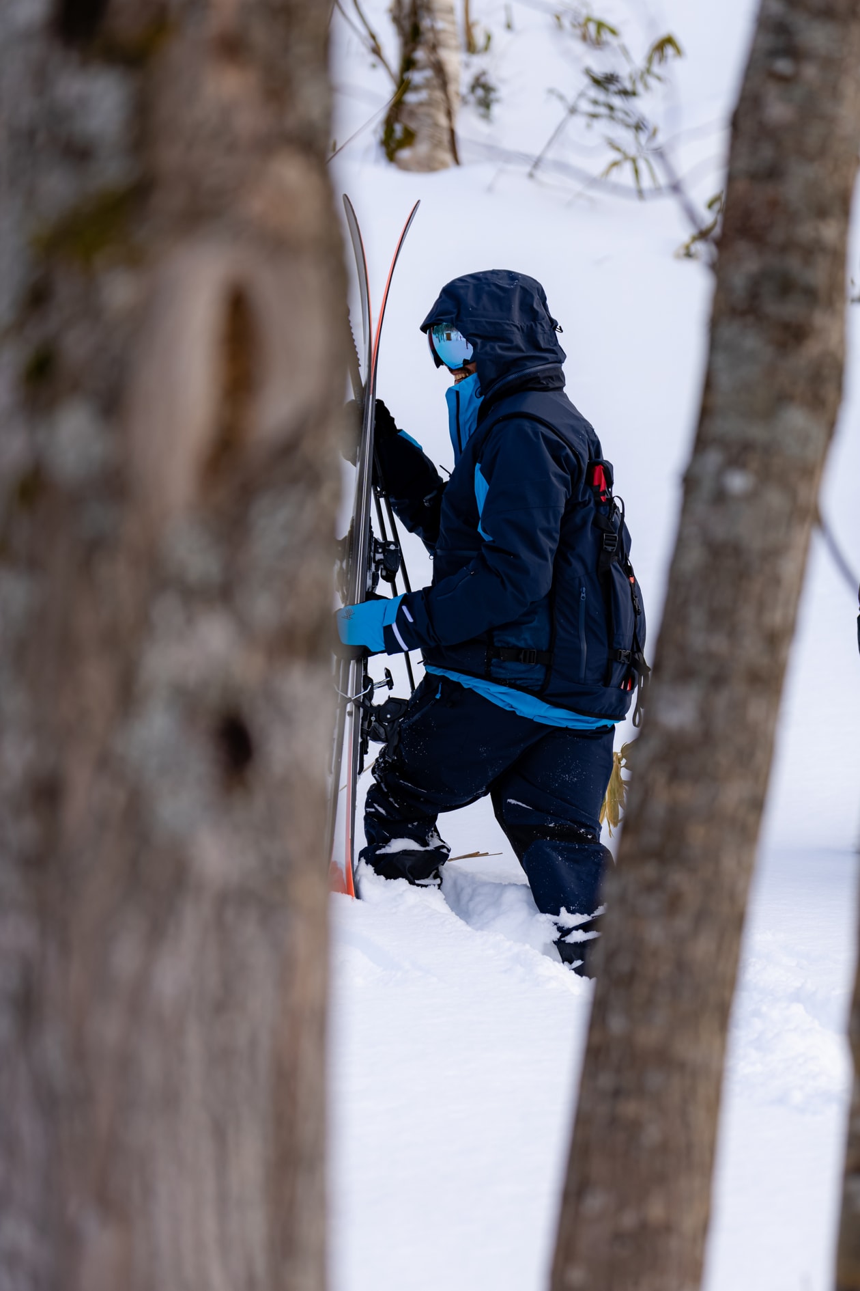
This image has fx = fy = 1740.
hey which is further back, the navy blue ski jacket at (519,522) or the ski at (364,572)
1) the navy blue ski jacket
2) the ski
2

What's the distance from my viewpoint to the snow pant at (516,786)?
1) 40.7 feet
2) 23.3 feet
3) 7.6 feet
4) 13.3 feet
4

quick q: the point at (508,460) farther from cam than the point at (147,281)?
1) Yes
2) No
1

